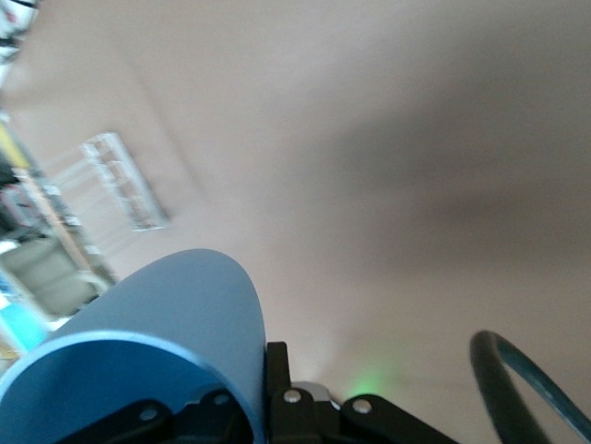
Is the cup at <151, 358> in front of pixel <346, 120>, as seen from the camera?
Yes.
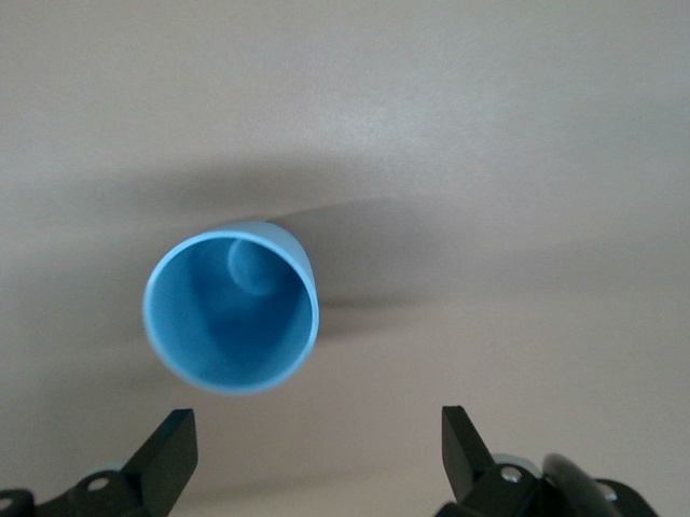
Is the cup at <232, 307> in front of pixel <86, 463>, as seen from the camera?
Yes.
